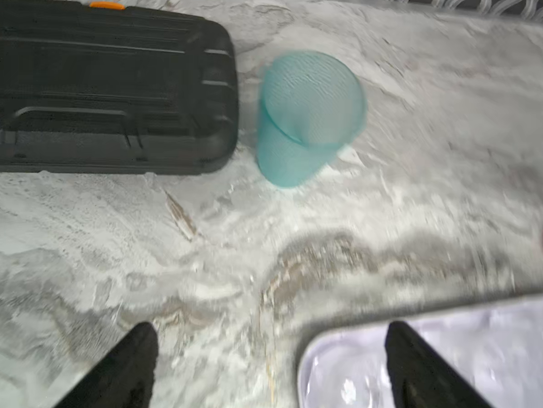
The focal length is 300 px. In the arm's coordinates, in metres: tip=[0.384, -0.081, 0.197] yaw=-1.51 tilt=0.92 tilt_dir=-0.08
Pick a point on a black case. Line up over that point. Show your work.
Black case: pixel (69, 87)
Going straight down, the gripper lands at: (235, 327)
Gap right in the image ≈ -0.146 m
Gap up in the image ≈ 0.164 m
Image right, in the arm's axes = (cos(yaw), sin(yaw)) = (cos(-1.51), sin(-1.51)) = (0.061, -0.998)
Image up, in the arm's axes = (-sin(yaw), cos(yaw)) = (0.998, 0.061)
Move = gap right * image right + gap up * image up = -0.146 * (0.061, -0.998) + 0.164 * (0.998, 0.061) = (0.155, 0.156) m
New position = tip + move = (0.384, -0.081) + (0.155, 0.156) = (0.539, 0.075) m
Length of the move = sqrt(0.155^2 + 0.156^2) = 0.220 m
Lined up to begin with (within 0.02 m)? 0.220 >= 0.02, so no
